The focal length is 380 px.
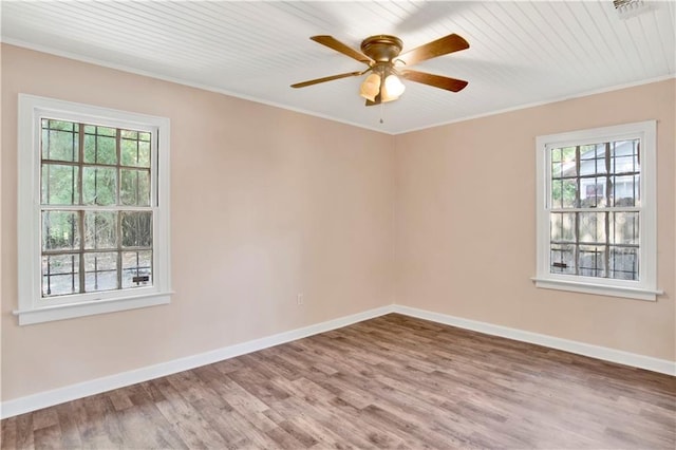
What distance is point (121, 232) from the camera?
3166mm

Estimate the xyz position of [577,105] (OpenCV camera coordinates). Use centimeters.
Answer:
(243, -122, 381)

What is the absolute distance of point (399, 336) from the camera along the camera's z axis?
439cm

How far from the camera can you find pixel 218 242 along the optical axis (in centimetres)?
365

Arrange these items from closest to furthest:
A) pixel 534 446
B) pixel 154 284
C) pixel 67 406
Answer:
1. pixel 534 446
2. pixel 67 406
3. pixel 154 284

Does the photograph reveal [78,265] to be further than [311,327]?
No

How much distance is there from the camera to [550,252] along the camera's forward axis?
13.4 feet

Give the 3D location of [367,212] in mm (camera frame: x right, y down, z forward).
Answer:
(397, -166, 5141)

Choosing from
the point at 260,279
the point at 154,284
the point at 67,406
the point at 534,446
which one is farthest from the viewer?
the point at 260,279

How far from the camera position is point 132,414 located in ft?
8.71

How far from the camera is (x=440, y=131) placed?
492cm

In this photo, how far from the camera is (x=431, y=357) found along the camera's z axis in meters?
3.72

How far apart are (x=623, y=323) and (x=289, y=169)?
12.0ft

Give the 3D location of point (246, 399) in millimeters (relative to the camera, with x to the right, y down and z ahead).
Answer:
(-699, 1338, 2875)

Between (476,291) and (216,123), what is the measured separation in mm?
3537

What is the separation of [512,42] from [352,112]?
6.82ft

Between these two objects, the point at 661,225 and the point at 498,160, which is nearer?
the point at 661,225

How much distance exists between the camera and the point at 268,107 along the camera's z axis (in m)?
4.02

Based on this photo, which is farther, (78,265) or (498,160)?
(498,160)

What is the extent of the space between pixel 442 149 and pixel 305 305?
266 centimetres

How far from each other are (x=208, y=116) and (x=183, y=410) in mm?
2525

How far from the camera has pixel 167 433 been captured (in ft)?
7.98

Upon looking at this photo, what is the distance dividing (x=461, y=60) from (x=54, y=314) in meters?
3.63
